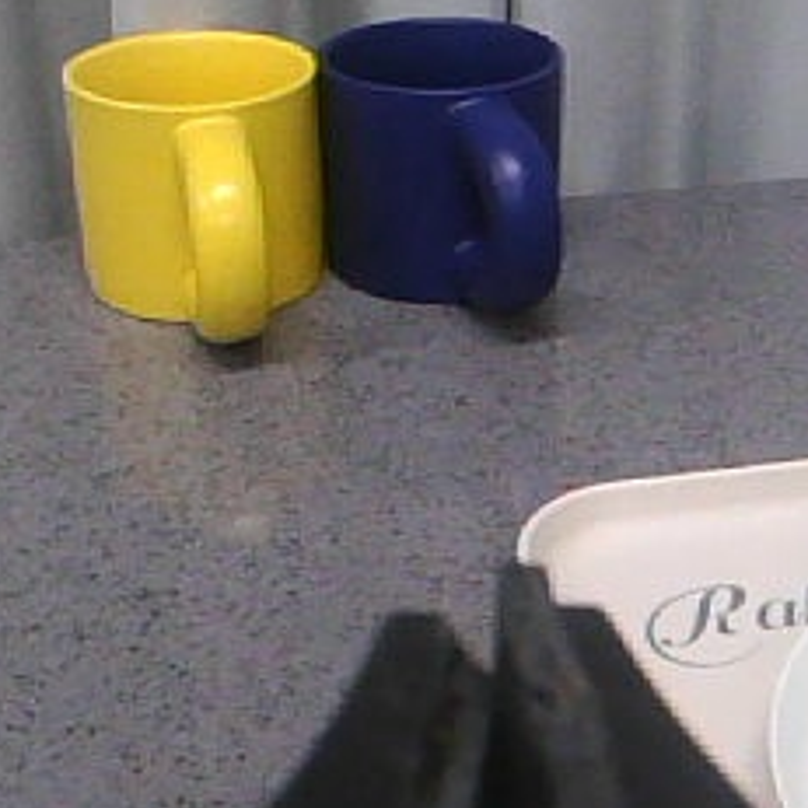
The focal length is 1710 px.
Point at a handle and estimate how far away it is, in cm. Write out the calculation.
Position in the image: (215, 148)
Opposite edges: (212, 116), (236, 342)
Apparent span = √((236 - 212)² + (342 - 116)²) = 227 px
Actual span ≈ 7.5 cm
Distance = focal length × actual span / apparent span = 1710 × 7.5 / 227 = 56.5 cm
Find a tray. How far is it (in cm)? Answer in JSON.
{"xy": [711, 568], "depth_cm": 46.3}
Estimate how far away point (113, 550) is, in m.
0.475
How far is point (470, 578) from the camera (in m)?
0.462
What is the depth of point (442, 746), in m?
0.099
